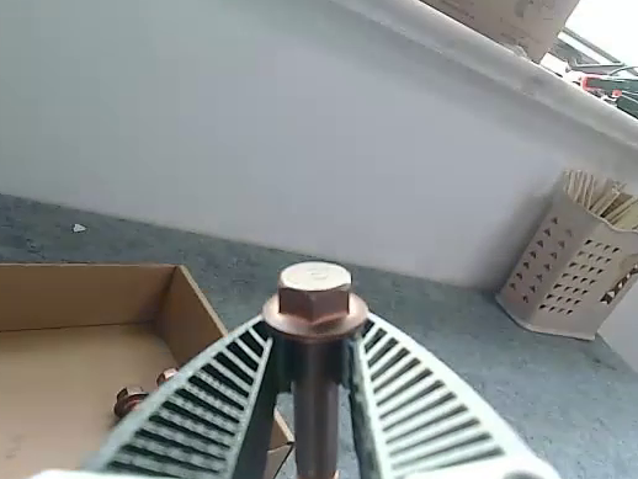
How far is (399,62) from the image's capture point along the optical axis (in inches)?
19.81

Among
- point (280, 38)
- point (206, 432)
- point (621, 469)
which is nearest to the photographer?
point (206, 432)

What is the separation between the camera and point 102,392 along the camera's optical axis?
33.0 centimetres

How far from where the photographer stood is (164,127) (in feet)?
1.534

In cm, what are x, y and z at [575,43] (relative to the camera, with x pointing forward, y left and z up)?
(113.2, -53.0, 40.4)

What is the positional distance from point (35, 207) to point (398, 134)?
32.9 cm

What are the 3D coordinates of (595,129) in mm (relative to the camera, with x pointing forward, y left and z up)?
(623, -314, 124)

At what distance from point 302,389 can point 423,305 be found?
0.505 m

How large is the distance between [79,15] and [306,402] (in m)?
0.384

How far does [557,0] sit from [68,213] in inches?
19.86

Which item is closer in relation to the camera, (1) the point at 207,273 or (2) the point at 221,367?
(2) the point at 221,367

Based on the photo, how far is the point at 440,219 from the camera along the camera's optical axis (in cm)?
62.5

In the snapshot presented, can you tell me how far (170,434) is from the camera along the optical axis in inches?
3.54

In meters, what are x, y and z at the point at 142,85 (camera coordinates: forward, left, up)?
(0.444, 0.140, 0.122)

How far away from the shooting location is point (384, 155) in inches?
21.80

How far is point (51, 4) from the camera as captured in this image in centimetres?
39.5

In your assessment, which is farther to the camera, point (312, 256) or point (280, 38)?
point (312, 256)

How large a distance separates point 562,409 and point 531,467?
0.528 metres

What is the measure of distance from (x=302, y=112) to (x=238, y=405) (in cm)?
42.6

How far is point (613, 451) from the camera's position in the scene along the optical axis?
0.516 meters

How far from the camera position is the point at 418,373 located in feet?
0.331

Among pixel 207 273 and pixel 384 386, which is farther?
pixel 207 273

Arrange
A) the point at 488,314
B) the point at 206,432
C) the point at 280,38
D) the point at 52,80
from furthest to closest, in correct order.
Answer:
the point at 488,314
the point at 280,38
the point at 52,80
the point at 206,432
